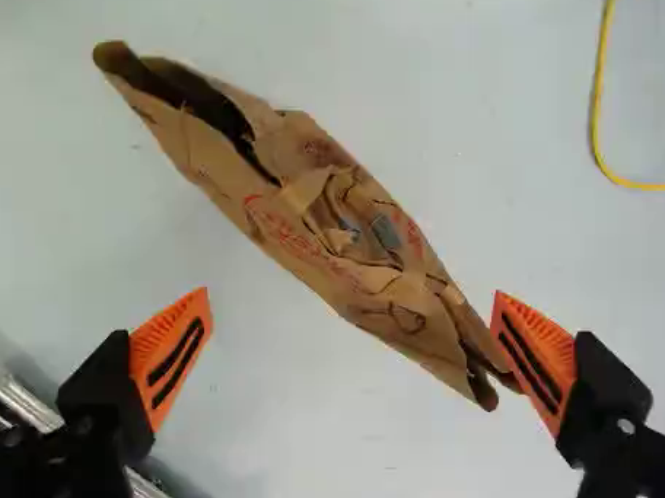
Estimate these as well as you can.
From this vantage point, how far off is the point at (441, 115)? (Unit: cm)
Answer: 54.1
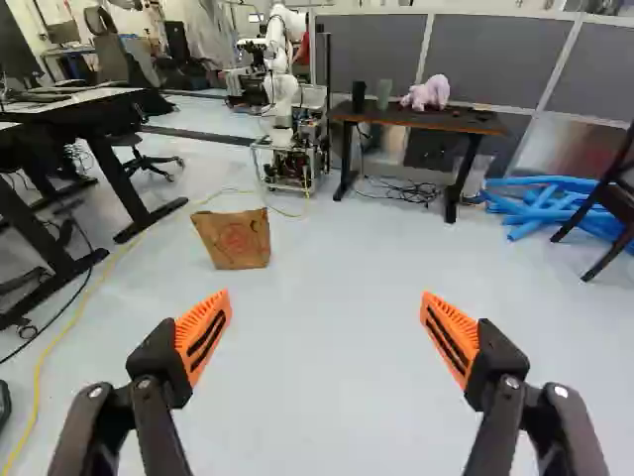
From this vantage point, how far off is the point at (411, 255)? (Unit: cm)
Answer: 144.1
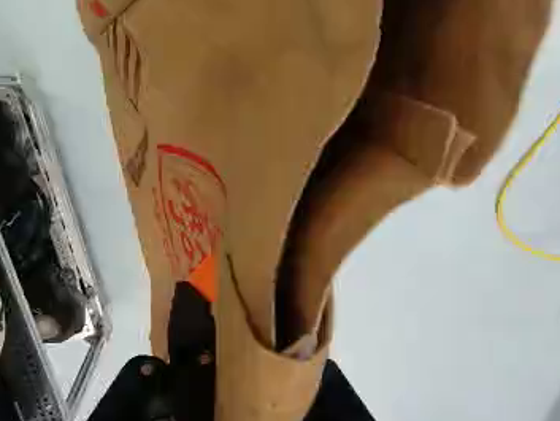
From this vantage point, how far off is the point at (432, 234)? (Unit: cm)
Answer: 91.5
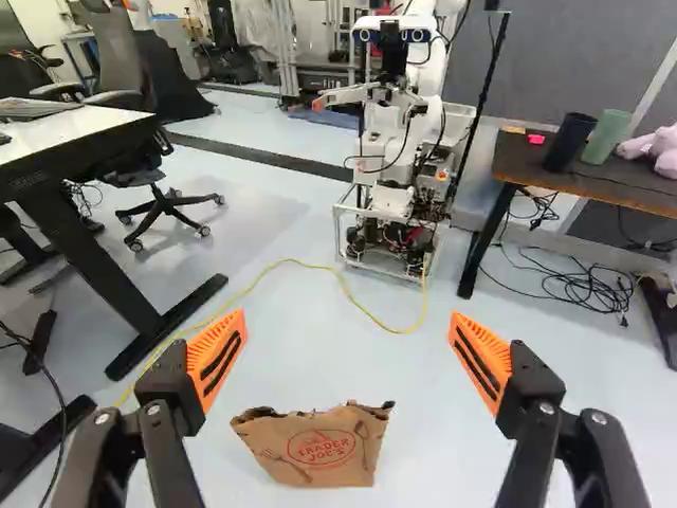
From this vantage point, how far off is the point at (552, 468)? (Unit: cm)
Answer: 8.6
